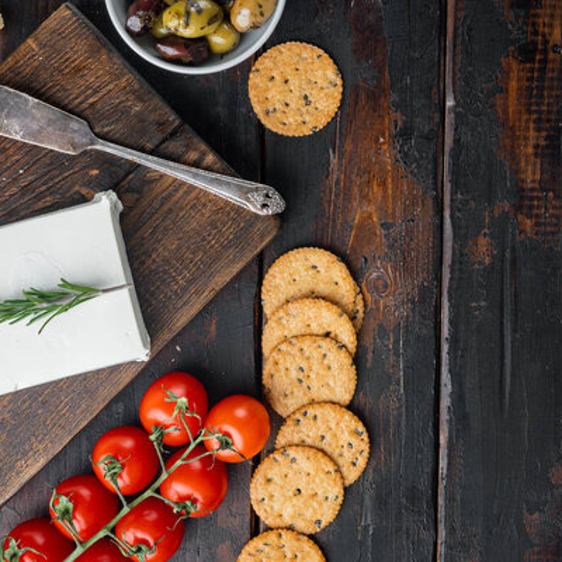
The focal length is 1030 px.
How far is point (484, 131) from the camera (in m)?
0.534
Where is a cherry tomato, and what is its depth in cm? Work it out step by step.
Pixel: (166, 405)
Edges: (165, 443), (186, 373)
Size in pixels = √((186 − 165)² + (443 − 373)²) = 73 px
Real size ≈ 3.7 cm
Depth = focal length × real size / size in pixels = 1030 × 3.7 / 73 = 52.2 cm
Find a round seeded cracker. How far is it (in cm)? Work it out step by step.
Pixel: (312, 283)
Edges: (266, 274), (360, 291)
Size in pixels = √((360 − 266)² + (291 − 274)²) = 96 px
Real size ≈ 5.0 cm
Depth = focal length × real size / size in pixels = 1030 × 5.0 / 96 = 53.6 cm
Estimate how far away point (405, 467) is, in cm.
54.2
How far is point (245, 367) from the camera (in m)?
0.547
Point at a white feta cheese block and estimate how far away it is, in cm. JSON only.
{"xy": [6, 278], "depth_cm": 50.3}
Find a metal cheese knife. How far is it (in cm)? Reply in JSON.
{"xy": [80, 138], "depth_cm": 51.7}
